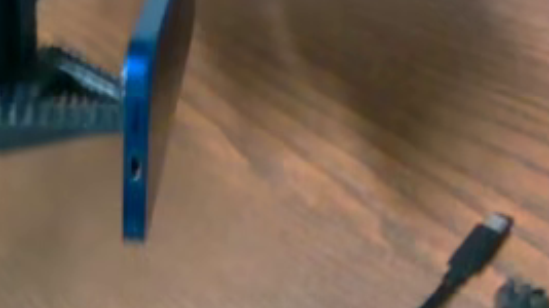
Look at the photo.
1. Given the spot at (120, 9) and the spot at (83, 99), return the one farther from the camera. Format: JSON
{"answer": "spot at (120, 9)"}
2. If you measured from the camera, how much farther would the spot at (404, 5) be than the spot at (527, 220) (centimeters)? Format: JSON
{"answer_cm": 7.2}
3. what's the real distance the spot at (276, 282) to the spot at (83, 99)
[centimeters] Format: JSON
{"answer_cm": 12.8}
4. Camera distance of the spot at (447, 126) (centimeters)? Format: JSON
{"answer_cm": 33.1}
